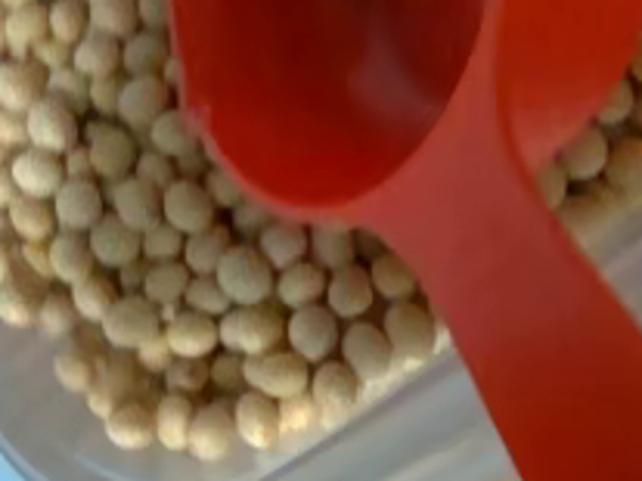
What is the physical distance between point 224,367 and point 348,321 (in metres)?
0.019

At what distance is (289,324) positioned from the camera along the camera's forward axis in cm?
13.3

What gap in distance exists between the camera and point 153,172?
13.5cm

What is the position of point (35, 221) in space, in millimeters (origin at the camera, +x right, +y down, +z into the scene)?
(-39, -3, 138)

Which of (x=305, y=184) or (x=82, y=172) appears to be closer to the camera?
(x=305, y=184)

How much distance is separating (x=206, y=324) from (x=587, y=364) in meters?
0.069

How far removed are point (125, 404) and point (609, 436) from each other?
77 mm

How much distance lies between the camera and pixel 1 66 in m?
0.140

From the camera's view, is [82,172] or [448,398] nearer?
[448,398]

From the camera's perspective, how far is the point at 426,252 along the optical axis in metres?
0.085

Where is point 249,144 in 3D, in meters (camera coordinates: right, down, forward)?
(-0.008, -0.011, 0.117)

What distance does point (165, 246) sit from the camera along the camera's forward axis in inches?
5.40

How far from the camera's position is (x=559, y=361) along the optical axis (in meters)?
0.078

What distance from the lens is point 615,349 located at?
0.075 metres

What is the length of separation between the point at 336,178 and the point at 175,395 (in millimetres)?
43

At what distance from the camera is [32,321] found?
14.0 cm

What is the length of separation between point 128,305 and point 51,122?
2.7cm

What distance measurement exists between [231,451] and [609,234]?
2.13 inches

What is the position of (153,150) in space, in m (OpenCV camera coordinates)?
(-0.023, -0.012, 0.136)

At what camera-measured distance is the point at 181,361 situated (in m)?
0.137
